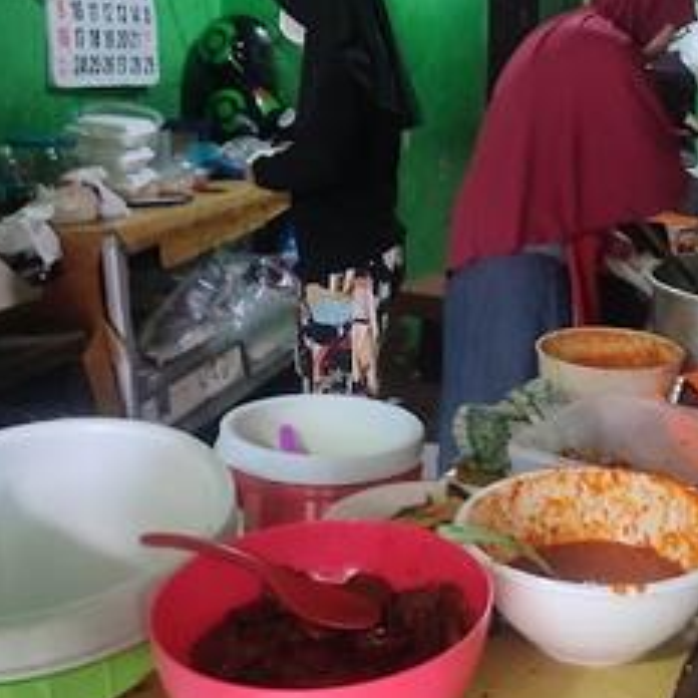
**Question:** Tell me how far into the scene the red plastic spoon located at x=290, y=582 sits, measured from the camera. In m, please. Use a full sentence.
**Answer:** The camera sees the red plastic spoon located at x=290, y=582 at a depth of 1.22 m.

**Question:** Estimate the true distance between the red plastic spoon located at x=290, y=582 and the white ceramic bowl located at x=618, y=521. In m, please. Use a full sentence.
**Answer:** In the real scene, the red plastic spoon located at x=290, y=582 and the white ceramic bowl located at x=618, y=521 are separated by 0.37 m, point to point.

